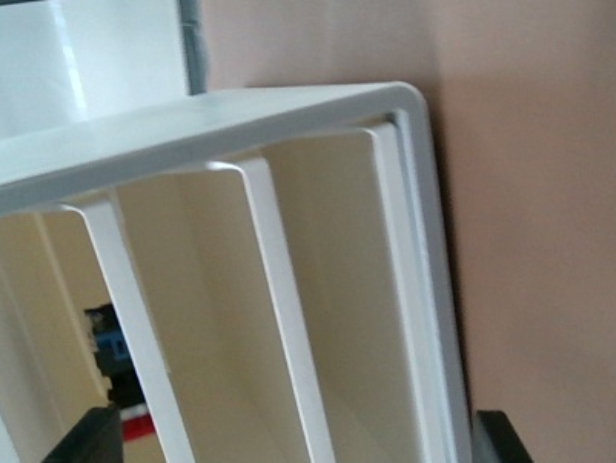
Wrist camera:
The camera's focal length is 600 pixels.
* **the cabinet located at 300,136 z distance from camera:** 258mm
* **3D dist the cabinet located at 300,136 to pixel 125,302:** 102mm
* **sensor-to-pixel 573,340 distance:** 238mm
